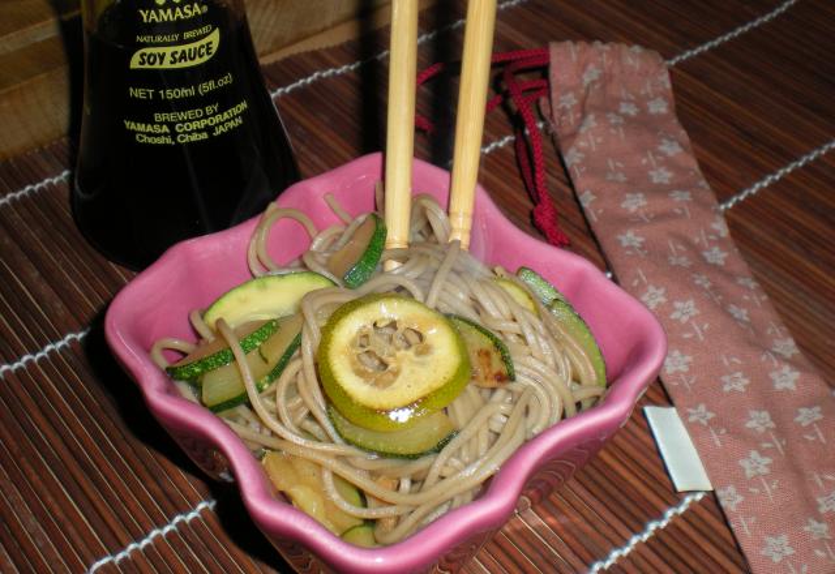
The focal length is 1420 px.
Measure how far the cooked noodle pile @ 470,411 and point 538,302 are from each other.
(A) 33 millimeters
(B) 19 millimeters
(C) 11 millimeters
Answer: (A) 33 millimeters
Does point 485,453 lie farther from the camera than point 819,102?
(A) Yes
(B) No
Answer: (B) No
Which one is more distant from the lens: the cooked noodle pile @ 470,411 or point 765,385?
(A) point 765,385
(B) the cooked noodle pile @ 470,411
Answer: (A) point 765,385
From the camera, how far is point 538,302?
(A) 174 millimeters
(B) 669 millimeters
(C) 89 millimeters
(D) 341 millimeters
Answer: (D) 341 millimeters
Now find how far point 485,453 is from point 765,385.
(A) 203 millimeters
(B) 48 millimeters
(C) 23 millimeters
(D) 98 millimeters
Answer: (D) 98 millimeters
